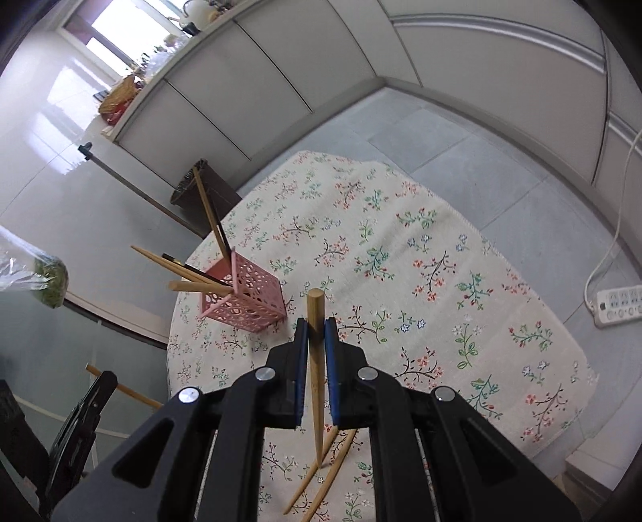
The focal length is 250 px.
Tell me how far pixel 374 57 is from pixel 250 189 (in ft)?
3.038

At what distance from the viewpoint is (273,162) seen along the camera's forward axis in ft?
3.974

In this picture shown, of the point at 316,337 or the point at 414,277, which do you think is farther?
the point at 414,277

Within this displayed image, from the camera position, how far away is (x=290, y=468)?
0.230m

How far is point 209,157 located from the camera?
109.3cm

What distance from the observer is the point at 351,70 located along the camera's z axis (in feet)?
3.081

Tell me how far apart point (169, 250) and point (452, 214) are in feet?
3.303

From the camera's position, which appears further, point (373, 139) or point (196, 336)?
point (373, 139)

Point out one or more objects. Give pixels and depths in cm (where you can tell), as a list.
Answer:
- grey tiled floor (481,152): 57.0 cm
- white power strip (619,304)
- window (116,28)
- floral cloth (401,249): 29.3 cm

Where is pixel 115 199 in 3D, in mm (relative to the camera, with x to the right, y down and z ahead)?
(-806, -264, 721)

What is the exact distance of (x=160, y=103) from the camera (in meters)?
0.786

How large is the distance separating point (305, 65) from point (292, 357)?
4.108 feet

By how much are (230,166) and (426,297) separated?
3.996 ft

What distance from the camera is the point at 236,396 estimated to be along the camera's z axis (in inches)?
2.55

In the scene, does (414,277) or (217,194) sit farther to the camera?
(217,194)

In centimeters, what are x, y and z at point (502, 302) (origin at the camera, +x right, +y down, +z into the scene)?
(18.8, 3.8, 19.7)

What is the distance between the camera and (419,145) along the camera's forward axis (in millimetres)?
721

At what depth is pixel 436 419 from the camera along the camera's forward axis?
5.6cm
